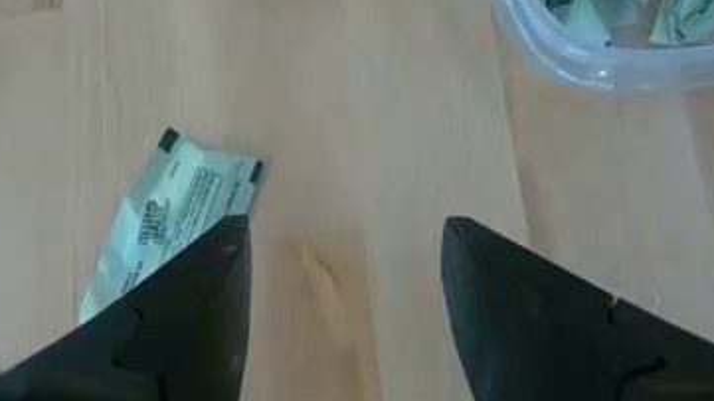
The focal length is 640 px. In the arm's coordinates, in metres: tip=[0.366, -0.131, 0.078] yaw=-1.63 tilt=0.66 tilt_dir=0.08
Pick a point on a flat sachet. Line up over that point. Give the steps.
Flat sachet: pixel (171, 216)
Spot straight below the gripper: (355, 276)
Error right in the image ≈ -0.051 m
Error up in the image ≈ 0.017 m
Image right, in the arm's axes = (cos(yaw), sin(yaw)) = (cos(-1.63), sin(-1.63)) = (-0.059, -0.998)
Image up, in the arm's axes = (-sin(yaw), cos(yaw)) = (0.998, -0.059)
Move = error right × image right + error up × image up = -0.051 × (-0.059, -0.998) + 0.017 × (0.998, -0.059) = (0.020, 0.050) m
Goal = tip + move = (0.366, -0.131) + (0.020, 0.050) = (0.386, -0.081) m
Distance to move = √(0.020² + 0.050²) = 0.054 m
Lined up before moving (within 0.02 m)? 0.054 ≥ 0.02, so no
